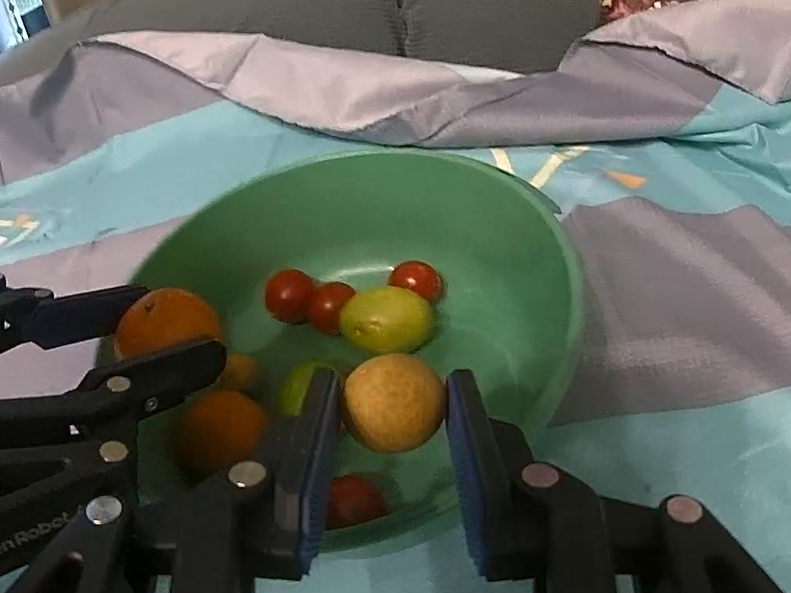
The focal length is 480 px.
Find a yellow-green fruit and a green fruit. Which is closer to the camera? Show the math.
Yellow-green fruit: at (392, 396), depth ≈ 10.8 cm
Green fruit: at (387, 318), depth ≈ 23.1 cm
Compare the depths: 10.8 < 23.1
Answer: yellow-green fruit
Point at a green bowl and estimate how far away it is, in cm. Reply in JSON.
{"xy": [344, 216], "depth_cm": 27.1}
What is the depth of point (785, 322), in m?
0.22
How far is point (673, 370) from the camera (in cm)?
21.3
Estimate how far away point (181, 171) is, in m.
0.45
